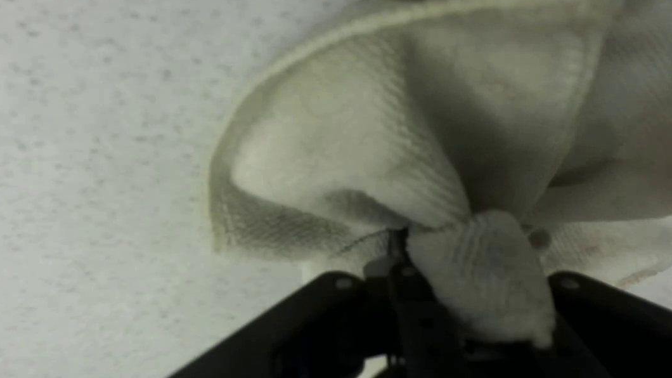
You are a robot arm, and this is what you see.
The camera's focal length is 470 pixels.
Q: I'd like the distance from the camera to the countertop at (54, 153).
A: 5.2 in
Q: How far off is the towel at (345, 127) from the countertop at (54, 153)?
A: 3.3 in
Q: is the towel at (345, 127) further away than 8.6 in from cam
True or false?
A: false
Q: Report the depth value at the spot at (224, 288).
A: 7.6 in
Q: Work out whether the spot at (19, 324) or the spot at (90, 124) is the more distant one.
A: the spot at (19, 324)
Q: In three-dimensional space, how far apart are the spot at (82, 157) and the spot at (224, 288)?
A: 3.2 in
